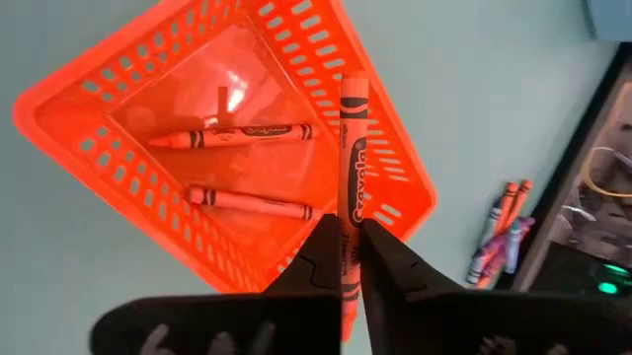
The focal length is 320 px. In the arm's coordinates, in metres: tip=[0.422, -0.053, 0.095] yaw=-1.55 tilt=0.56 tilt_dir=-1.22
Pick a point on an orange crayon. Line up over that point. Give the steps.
Orange crayon: at (352, 158)
Spot straight below the gripper: (255, 185)
Gap right in the image ~ -0.002 m
Gap up in the image ~ 0.026 m
Image right, in the arm's axes = (cos(yaw), sin(yaw)) = (cos(-1.55), sin(-1.55)) = (0.021, -1.000)
Image up, in the arm's axes = (-sin(yaw), cos(yaw)) = (1.000, 0.021)
Move = gap right * image right + gap up * image up = -0.002 * (0.021, -1.000) + 0.026 * (1.000, 0.021) = (0.026, 0.003) m
Target = tip + move = (0.422, -0.053) + (0.026, 0.003) = (0.448, -0.050) m
Length of the move = sqrt(0.026**2 + 0.003**2) = 0.026 m
Lined up before moving (within 0.02 m)? 0.026 >= 0.02, so no
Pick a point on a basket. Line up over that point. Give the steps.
Basket: at (99, 148)
Spot straight below the gripper: (255, 185)
Gap right in the image ~ -0.071 m
Gap up in the image ~ 0.027 m
Image right, in the arm's axes = (cos(yaw), sin(yaw)) = (cos(-1.55), sin(-1.55)) = (0.021, -1.000)
Image up, in the arm's axes = (-sin(yaw), cos(yaw)) = (1.000, 0.021)
Move = gap right * image right + gap up * image up = -0.071 * (0.021, -1.000) + 0.027 * (1.000, 0.021) = (0.026, 0.072) m
Target = tip + move = (0.422, -0.053) + (0.026, 0.072) = (0.448, 0.019) m
Length of the move = sqrt(0.026**2 + 0.072**2) = 0.077 m
Lined up before moving (within 0.02 m)? 0.077 >= 0.02, so no
